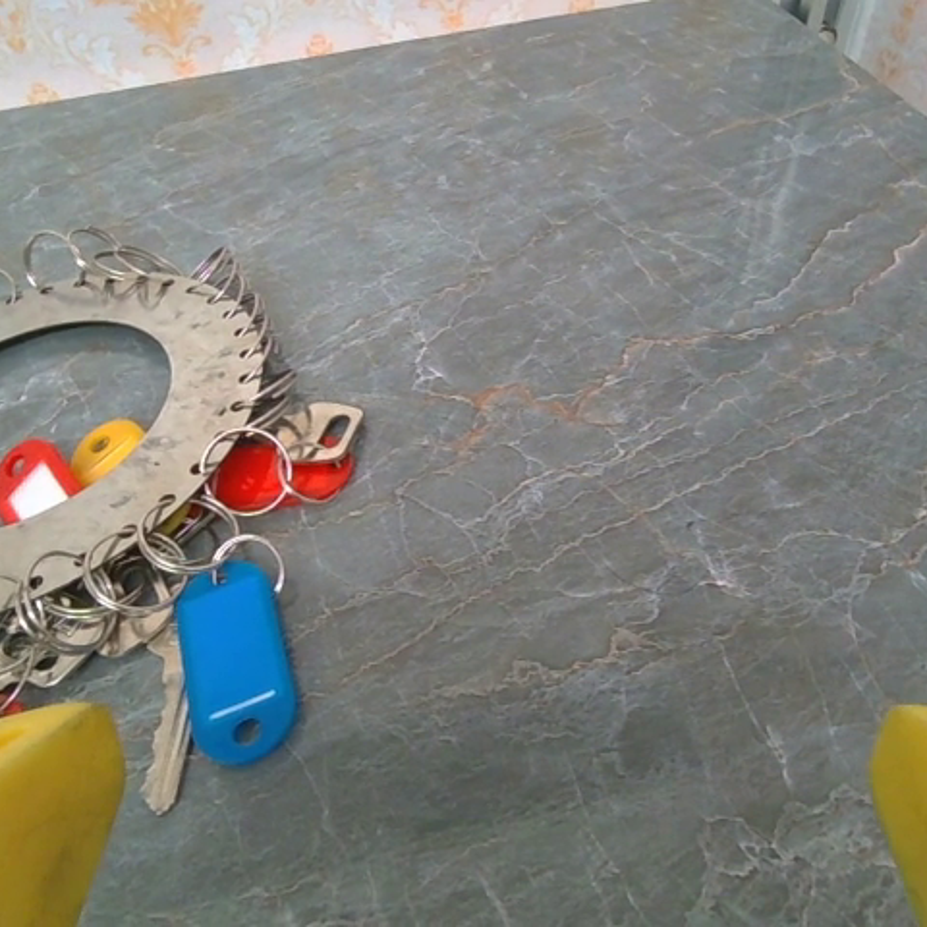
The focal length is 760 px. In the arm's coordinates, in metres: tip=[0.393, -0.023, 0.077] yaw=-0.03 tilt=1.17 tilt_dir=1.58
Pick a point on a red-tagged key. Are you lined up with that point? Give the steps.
Red-tagged key: at (33, 481)
Where the gripper would land if lowered vertically: (527, 863)
Offset right in the image ≈ -0.128 m
Offset up in the image ≈ 0.090 m
Image right, in the arm's axes = (cos(yaw), sin(yaw)) = (cos(-0.03), sin(-0.03)) = (1.000, -0.030)
Image up, in the arm's axes = (-sin(yaw), cos(yaw)) = (0.030, 1.000)
Move = offset right · image right + offset up · image up = -0.128 · (1.000, -0.030) + 0.090 · (0.030, 1.000) = (-0.125, 0.094) m
Target = tip + move = (0.393, -0.023) + (-0.125, 0.094) = (0.268, 0.071) m
Distance to move = √((-0.125)² + 0.094²) = 0.156 m
Lined up (within 0.02 m)? 0.156 ≥ 0.02, so no
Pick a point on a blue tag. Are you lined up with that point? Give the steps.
Blue tag: at (240, 676)
Where the gripper would land if lowered vertically: (527, 863)
Offset right in the image ≈ -0.060 m
Offset up in the image ≈ 0.035 m
Image right, in the arm's axes = (cos(yaw), sin(yaw)) = (cos(-0.03), sin(-0.03)) = (1.000, -0.030)
Image up, in the arm's axes = (-sin(yaw), cos(yaw)) = (0.030, 1.000)
Move = offset right · image right + offset up · image up = -0.060 · (1.000, -0.030) + 0.035 · (0.030, 1.000) = (-0.059, 0.037) m
Target = tip + move = (0.393, -0.023) + (-0.059, 0.037) = (0.334, 0.014) m
Distance to move = √((-0.059)² + 0.037²) = 0.070 m
Lined up (within 0.02 m)? 0.070 ≥ 0.02, so no
